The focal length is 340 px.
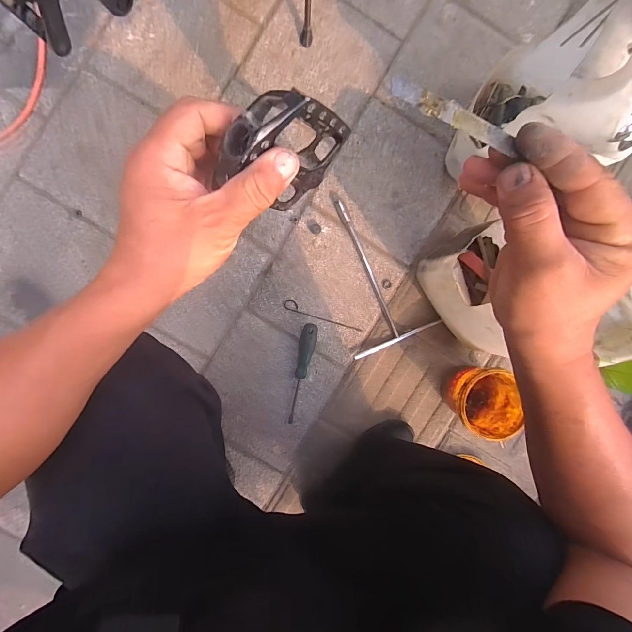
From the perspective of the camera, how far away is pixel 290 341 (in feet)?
2.303

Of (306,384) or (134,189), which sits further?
(306,384)

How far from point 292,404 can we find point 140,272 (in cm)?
53.5

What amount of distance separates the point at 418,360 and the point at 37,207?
81.7cm

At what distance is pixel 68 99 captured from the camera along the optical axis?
658 mm

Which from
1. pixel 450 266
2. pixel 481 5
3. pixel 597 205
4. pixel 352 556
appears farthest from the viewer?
pixel 481 5

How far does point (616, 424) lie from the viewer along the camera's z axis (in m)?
0.268

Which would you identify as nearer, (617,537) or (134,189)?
(134,189)

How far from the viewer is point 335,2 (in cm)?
67.8

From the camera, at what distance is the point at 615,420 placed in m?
0.268

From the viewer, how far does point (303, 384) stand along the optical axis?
709 mm

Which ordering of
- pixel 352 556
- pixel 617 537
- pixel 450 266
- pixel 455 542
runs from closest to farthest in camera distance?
pixel 617 537, pixel 455 542, pixel 352 556, pixel 450 266

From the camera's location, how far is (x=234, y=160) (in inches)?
8.78

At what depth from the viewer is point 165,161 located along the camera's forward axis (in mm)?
212

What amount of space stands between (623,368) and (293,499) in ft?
1.991

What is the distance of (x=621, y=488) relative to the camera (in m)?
0.267

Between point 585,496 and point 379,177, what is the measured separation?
60.4 centimetres

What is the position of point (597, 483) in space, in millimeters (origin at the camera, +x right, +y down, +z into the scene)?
(220, 131, 269)

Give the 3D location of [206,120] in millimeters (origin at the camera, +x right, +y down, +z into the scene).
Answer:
(-71, -127, 224)

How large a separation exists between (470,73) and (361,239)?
39.1 centimetres

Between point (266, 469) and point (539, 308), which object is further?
point (266, 469)

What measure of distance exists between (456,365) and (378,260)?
27.5 centimetres

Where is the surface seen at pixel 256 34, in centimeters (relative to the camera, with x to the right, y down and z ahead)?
(-11.7, -55.2, 67.3)
